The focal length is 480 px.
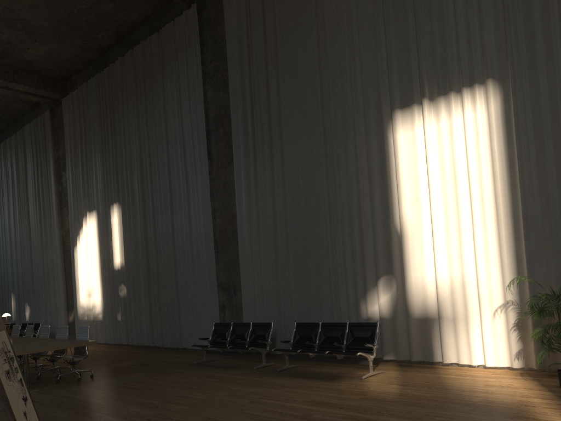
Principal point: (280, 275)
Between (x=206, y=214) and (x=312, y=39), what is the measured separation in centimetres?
468

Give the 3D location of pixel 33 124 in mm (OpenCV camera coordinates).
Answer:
(-9677, -5902, 18836)

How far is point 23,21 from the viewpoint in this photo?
13353 mm

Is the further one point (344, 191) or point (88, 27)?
point (88, 27)

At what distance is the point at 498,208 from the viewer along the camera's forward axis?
23.8ft

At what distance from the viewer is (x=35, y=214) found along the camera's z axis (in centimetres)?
1892

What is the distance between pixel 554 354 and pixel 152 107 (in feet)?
37.4

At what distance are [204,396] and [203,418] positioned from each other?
1.26 metres

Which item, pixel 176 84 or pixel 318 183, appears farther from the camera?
pixel 176 84

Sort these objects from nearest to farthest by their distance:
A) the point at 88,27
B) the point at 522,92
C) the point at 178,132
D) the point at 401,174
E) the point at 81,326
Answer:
the point at 522,92
the point at 401,174
the point at 81,326
the point at 178,132
the point at 88,27

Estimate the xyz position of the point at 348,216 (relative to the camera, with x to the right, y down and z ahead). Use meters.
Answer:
(1.29, -1.13, 9.15)

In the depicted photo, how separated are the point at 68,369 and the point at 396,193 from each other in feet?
26.3

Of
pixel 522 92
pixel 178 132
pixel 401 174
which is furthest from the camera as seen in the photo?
pixel 178 132

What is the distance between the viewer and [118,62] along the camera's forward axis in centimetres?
1450

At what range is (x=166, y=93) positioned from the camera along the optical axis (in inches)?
506

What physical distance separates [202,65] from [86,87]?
5873mm

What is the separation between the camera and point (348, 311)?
361 inches

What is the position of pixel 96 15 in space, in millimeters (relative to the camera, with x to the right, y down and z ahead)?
(-5097, -7200, 13311)

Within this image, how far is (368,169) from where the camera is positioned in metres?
8.87

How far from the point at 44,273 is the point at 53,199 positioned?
2.90 meters

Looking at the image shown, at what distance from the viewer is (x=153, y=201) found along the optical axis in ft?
44.3

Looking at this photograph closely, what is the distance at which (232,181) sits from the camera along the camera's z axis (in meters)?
11.5

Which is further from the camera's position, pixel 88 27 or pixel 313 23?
pixel 88 27
